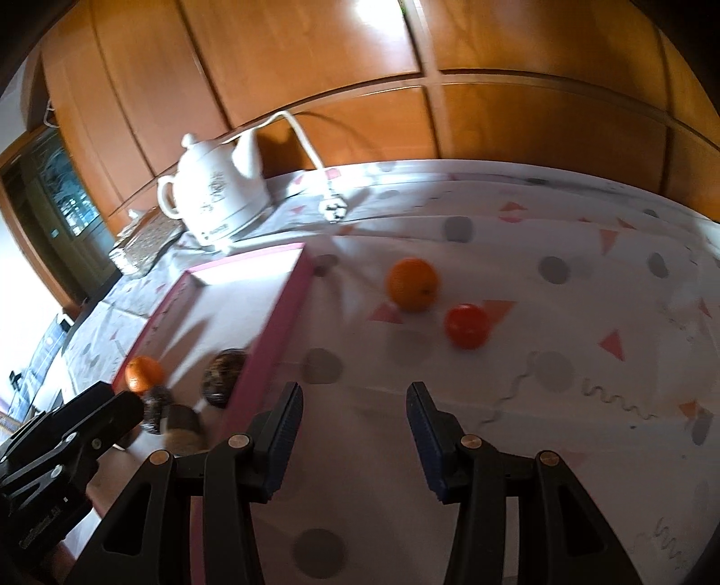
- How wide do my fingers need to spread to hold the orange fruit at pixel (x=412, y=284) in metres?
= 0.039
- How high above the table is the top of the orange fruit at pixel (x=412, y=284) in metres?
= 0.033
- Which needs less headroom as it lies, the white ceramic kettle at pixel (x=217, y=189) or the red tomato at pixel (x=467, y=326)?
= red tomato
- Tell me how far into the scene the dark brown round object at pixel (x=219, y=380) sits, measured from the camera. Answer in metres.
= 0.170
